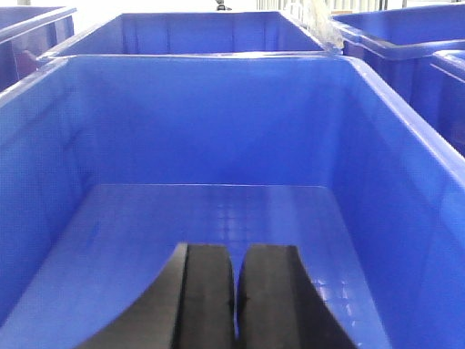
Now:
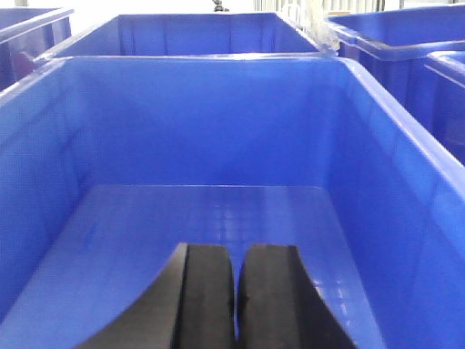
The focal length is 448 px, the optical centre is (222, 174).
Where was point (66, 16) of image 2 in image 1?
[69, 15]
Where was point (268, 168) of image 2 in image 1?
[272, 167]
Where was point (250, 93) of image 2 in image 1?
[254, 92]
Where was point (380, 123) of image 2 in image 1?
[386, 122]
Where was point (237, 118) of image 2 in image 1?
[240, 116]
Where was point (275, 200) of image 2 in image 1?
[279, 200]
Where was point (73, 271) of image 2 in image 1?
[75, 270]
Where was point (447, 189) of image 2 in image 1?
[456, 189]
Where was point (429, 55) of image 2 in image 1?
[434, 54]
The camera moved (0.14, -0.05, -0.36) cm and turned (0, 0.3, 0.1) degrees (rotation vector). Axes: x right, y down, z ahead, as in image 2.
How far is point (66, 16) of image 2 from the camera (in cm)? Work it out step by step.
Match in image 1: (69, 15)
Lens distortion: small
Without the rotation = (69, 15) rotated by (0, -0.3, -0.1) degrees = (66, 15)
Parallax in y = 15 - 16 = -1 px, too small to triangulate
Depth ~ 83.0 cm
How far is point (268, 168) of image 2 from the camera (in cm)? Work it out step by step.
Match in image 1: (272, 167)
Lens distortion: small
Without the rotation = (272, 167) rotated by (0, -0.3, -0.1) degrees = (270, 167)
Parallax in x = 270 - 268 = 2 px, too small to triangulate
Depth ~ 55.0 cm
